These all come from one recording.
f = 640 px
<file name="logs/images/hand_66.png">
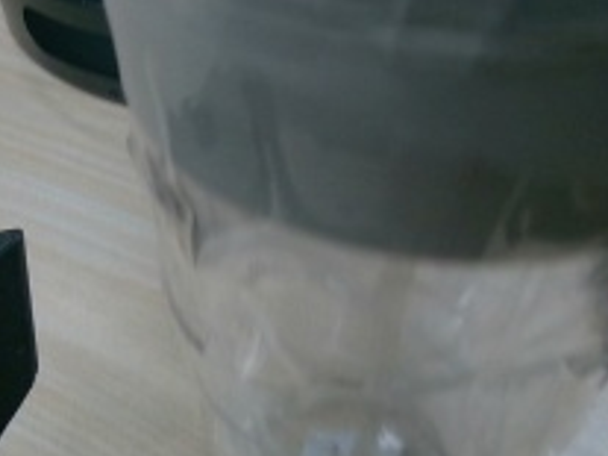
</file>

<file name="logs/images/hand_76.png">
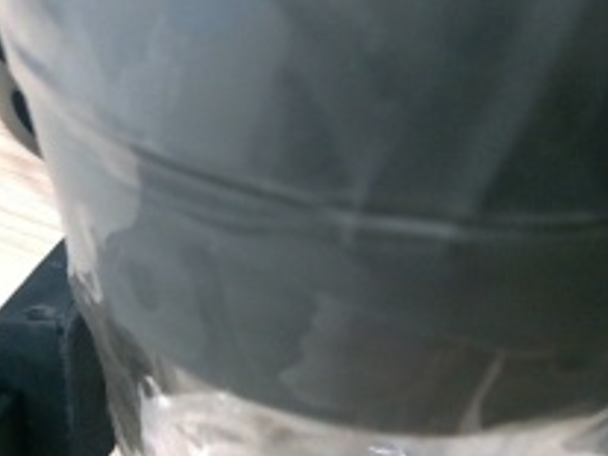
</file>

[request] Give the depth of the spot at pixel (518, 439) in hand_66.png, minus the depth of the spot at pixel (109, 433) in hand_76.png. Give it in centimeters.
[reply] 6.6
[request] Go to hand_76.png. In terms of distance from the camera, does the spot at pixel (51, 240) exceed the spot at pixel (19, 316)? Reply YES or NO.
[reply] YES
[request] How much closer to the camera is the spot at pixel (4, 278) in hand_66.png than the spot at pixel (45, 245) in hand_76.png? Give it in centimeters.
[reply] 13.5
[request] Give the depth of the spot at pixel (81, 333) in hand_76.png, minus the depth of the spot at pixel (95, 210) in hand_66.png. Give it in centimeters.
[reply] -13.0
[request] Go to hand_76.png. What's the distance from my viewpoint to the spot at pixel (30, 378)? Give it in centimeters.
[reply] 7.1
